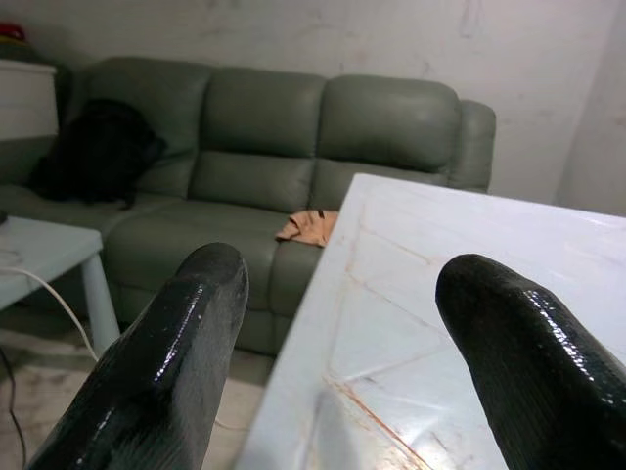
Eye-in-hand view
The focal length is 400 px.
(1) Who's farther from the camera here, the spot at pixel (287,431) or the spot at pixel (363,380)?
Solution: the spot at pixel (363,380)
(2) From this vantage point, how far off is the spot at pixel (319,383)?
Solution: 26.5 cm
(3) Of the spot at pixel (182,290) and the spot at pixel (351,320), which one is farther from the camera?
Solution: the spot at pixel (351,320)
